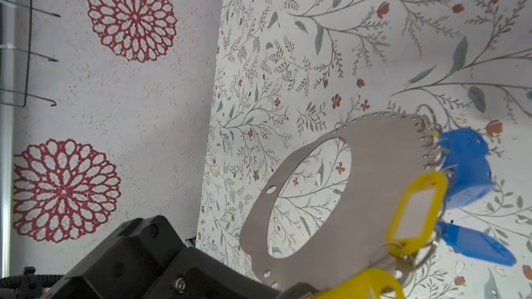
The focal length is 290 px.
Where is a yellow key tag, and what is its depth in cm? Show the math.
Position in the image: (421, 204)
Endpoints: (399, 206), (436, 221)
Apparent size = sqrt((436 - 399)^2 + (221 - 206)^2) = 40 px
True size: about 1.8 cm
Distance from the camera = focal length * true size / apparent size = 290 * 1.8 / 40 = 13.1 cm
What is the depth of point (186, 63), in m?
0.684
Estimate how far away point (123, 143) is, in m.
0.641
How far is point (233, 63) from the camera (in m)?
0.587
